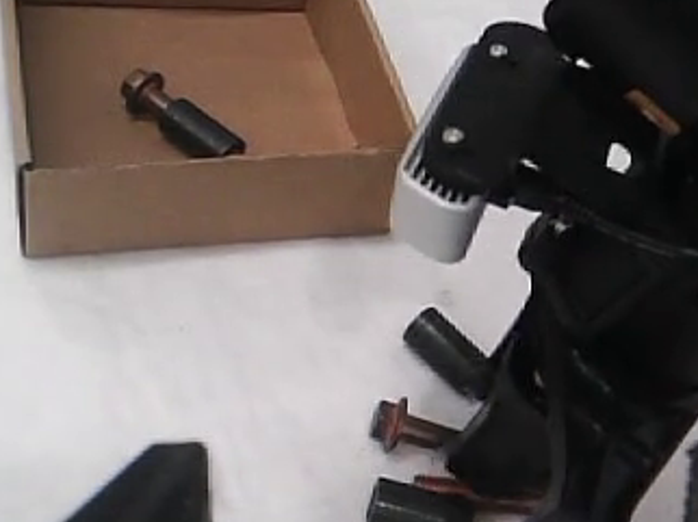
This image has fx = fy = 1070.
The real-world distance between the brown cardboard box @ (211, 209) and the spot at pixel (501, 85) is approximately 0.186 m.
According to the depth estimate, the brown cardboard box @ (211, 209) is 0.418 m from the camera.
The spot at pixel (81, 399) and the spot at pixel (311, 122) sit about 0.173 m from each other.
